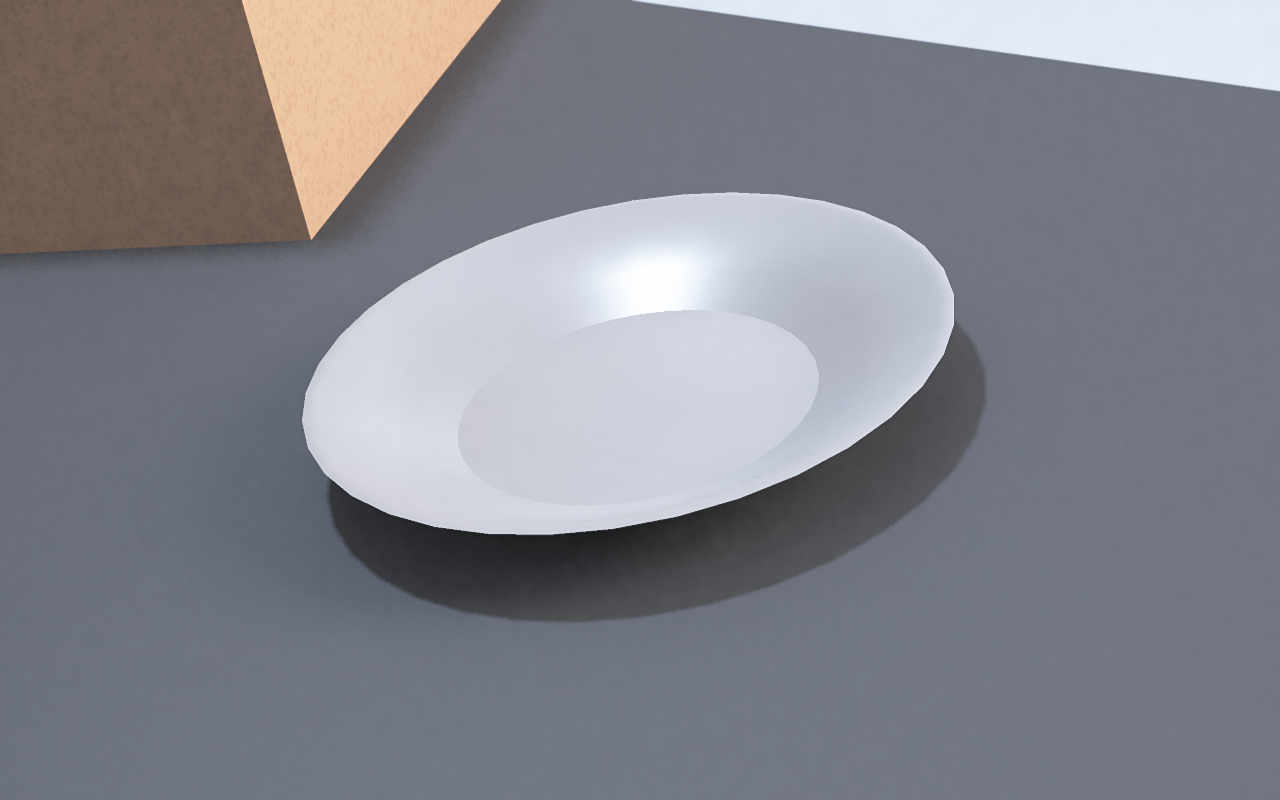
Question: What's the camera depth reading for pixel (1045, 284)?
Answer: The camera is 0.622 metres from pixel (1045, 284).

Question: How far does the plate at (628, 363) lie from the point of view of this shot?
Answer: 0.619 metres from the camera.

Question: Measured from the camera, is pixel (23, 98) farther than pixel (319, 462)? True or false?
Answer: true

